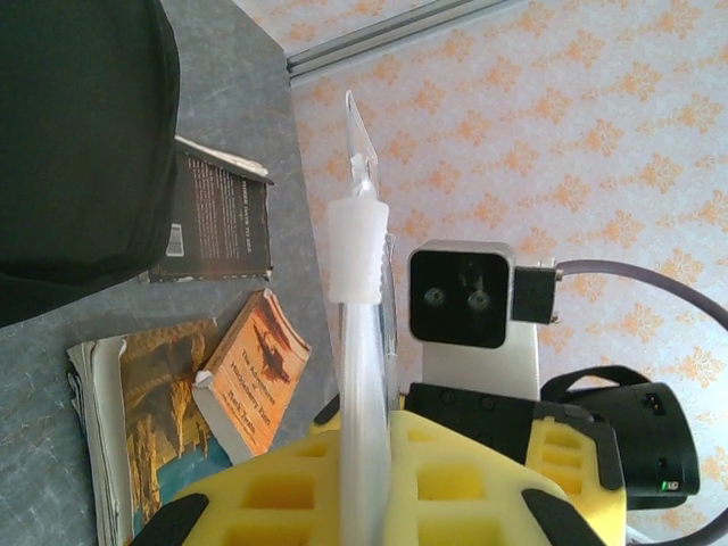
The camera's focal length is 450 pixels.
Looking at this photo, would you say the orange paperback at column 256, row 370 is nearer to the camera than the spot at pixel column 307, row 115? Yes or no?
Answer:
Yes
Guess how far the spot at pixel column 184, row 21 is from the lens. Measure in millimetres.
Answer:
511 mm
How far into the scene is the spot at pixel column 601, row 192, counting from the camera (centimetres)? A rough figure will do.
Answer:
67 cm
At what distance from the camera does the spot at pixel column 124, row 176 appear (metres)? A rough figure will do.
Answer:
0.26 m
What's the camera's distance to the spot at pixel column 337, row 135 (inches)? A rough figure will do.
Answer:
32 in
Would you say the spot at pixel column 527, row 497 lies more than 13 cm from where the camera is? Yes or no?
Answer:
No
